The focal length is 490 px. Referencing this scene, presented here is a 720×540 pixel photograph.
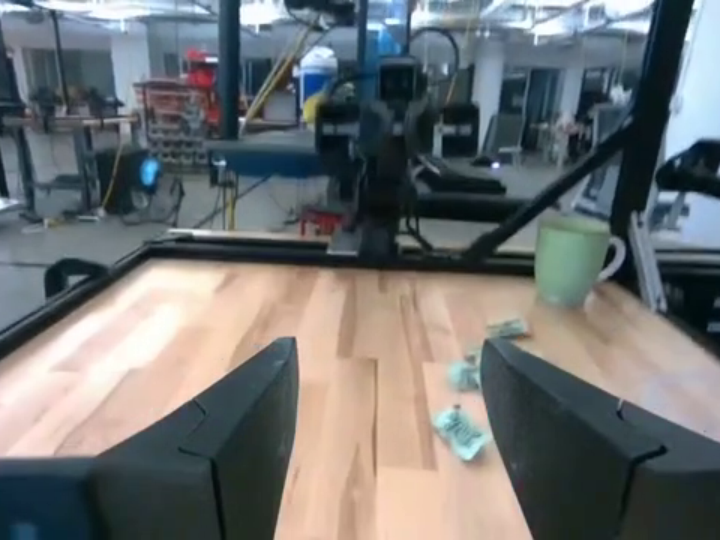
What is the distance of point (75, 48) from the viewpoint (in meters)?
3.545

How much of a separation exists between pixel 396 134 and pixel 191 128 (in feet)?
11.426

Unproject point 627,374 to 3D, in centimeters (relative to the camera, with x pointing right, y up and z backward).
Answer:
(23.8, -9.3, -43.5)

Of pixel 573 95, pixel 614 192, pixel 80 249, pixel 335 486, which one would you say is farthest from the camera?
pixel 573 95

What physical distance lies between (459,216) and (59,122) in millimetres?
3819

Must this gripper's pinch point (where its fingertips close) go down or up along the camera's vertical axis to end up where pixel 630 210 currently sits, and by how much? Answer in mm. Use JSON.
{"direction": "up", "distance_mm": 101}

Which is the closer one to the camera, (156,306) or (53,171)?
(156,306)

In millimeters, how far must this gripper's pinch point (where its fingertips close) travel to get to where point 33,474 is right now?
82

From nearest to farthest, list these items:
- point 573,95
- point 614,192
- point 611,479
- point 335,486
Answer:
1. point 611,479
2. point 335,486
3. point 614,192
4. point 573,95

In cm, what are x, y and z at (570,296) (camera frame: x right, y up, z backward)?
(24.2, -3.0, -56.3)

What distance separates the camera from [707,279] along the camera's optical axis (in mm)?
683

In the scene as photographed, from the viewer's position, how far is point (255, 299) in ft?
1.773

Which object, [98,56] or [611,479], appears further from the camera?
[98,56]

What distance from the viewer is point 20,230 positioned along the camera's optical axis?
10.610 ft

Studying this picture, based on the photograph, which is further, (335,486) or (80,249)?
(80,249)

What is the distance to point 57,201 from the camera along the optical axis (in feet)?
12.071

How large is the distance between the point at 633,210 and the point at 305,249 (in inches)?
17.83

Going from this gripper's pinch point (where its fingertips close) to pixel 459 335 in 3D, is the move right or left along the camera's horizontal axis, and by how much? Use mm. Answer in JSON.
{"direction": "right", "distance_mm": 92}

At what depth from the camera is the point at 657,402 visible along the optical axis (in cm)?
39.1

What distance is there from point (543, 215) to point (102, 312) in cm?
55.7

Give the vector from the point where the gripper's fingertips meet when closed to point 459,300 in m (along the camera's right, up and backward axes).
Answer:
(0.107, -0.015, -0.452)

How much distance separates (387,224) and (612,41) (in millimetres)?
3533

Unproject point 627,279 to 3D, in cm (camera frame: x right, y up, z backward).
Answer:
(35.0, -1.3, -64.1)

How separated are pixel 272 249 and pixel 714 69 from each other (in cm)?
303.2

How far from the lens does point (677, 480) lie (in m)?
0.053

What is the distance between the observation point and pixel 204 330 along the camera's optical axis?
1.550 ft

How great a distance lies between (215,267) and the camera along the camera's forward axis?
2.035 ft
